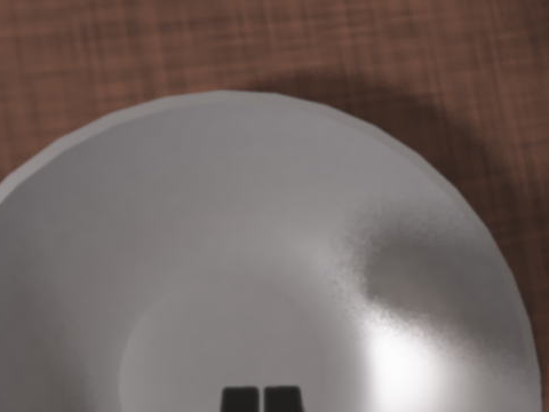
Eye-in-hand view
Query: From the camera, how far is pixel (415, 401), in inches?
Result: 6.5in
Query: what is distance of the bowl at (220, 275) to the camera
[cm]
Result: 16.6cm
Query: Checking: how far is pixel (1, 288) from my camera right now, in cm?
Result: 13.3cm
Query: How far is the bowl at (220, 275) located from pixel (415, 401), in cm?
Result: 7.2cm
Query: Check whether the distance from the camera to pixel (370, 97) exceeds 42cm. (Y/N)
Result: N
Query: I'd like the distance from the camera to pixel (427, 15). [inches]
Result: 7.6in
